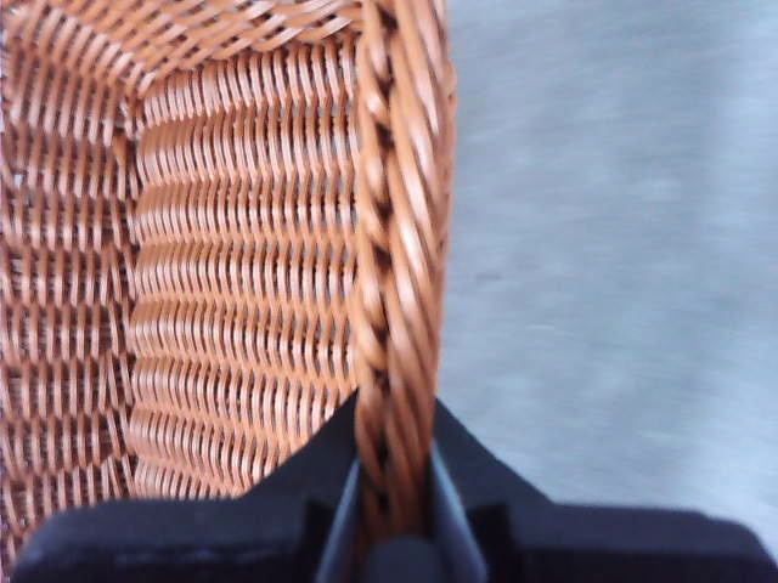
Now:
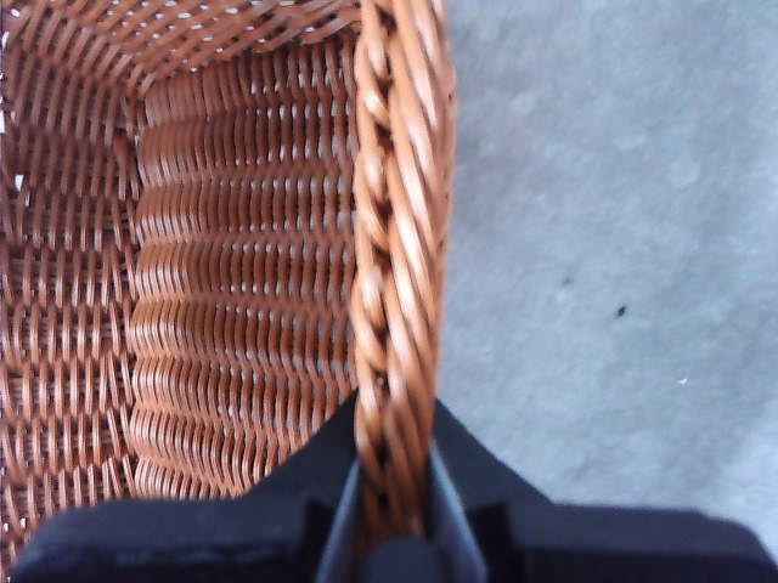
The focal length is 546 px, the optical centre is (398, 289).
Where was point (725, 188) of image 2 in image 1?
[562, 169]
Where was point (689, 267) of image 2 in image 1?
[540, 236]
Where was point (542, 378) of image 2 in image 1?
hidden
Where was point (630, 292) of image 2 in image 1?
[496, 261]
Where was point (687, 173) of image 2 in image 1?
[532, 158]
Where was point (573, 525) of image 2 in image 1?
on the gripper
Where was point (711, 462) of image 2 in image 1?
[571, 394]
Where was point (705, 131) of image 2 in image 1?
[543, 124]
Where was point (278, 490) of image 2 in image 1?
on the gripper
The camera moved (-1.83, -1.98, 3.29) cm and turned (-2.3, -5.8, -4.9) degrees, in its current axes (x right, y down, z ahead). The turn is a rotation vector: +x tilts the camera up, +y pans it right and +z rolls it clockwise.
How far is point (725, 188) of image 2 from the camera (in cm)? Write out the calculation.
In image 1: (562, 169)
Lens distortion: small
Without the rotation = (562, 169) rotated by (2.3, 5.8, 4.9) degrees = (637, 158)
Parallax in x = 637 − 725 = -88 px
Pixels from centre = 637 − 398 = 239 px
Depth = (focal length × move right − pixels from centre × move ahead) ÷ parallax = (546 × (-1.83) − 239 × 3.29) ÷ (-88) = (-999.18 − 786.31) ÷ (-88) = -1785.49 ÷ (-88) = 20.3 cm
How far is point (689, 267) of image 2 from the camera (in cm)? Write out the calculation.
In image 1: (540, 236)
Lens distortion: small
Without the rotation = (540, 236) rotated by (2.3, 5.8, 4.9) degrees = (607, 227)
Parallax in x = 607 − 689 = -82 px
Pixels from centre = 607 − 398 = 209 px
Depth = (focal length × move right − pixels from centre × move ahead) ÷ parallax = (546 × (-1.83) − 209 × 3.29) ÷ (-82) = (-999.18 − 687.61) ÷ (-82) = -1686.79 ÷ (-82) = 20.6 cm
